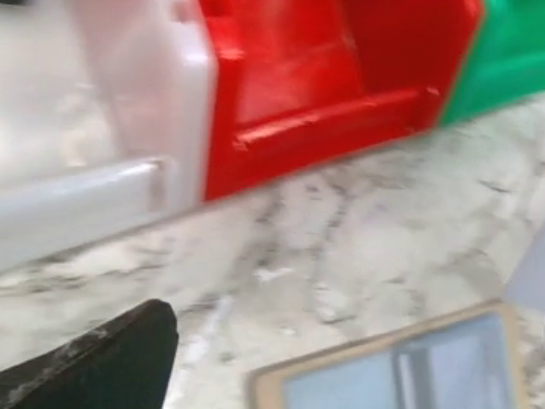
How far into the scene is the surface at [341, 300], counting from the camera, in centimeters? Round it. 31 cm
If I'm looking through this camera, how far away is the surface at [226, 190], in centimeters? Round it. 25 cm
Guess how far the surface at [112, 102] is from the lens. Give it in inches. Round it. 10 in
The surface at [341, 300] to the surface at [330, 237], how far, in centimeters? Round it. 3 cm
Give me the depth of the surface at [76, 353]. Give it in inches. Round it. 4 in
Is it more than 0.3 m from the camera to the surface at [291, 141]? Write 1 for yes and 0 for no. 0
